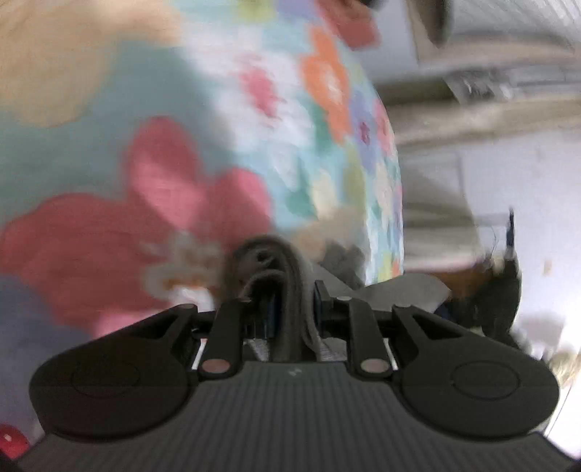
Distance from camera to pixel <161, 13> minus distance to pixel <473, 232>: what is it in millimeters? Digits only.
-913
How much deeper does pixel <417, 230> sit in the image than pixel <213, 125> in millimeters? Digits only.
995
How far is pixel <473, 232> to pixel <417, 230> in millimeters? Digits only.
263
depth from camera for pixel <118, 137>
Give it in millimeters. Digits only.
85
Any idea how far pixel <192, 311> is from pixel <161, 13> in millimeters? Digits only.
141
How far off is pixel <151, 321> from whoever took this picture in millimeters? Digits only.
77
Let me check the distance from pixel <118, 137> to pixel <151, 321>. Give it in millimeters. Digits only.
69
